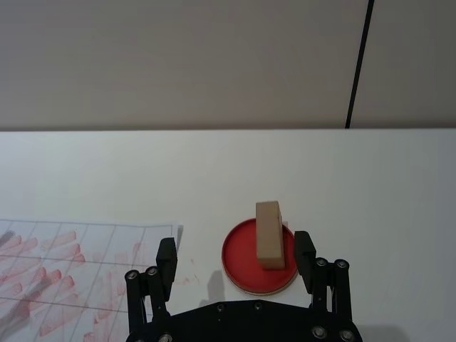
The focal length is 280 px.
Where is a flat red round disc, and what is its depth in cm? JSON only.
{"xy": [242, 258], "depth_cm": 25.5}
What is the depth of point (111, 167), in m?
0.350
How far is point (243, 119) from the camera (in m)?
0.355
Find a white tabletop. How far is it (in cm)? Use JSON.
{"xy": [400, 206], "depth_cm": 26.6}
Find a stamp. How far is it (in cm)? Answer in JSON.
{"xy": [268, 234], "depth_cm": 23.2}
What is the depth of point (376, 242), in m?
0.250
